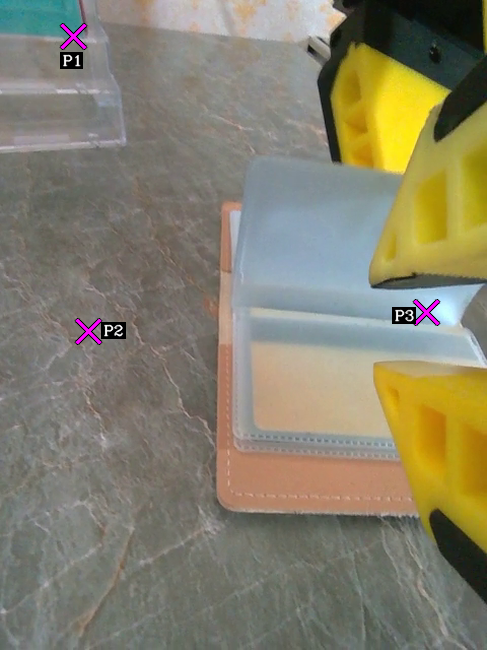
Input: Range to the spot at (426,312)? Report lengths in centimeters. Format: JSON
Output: {"answer_cm": 16.0}
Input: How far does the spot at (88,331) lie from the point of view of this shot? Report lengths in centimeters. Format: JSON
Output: {"answer_cm": 14.6}
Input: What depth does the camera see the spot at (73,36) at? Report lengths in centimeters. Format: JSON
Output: {"answer_cm": 25.1}
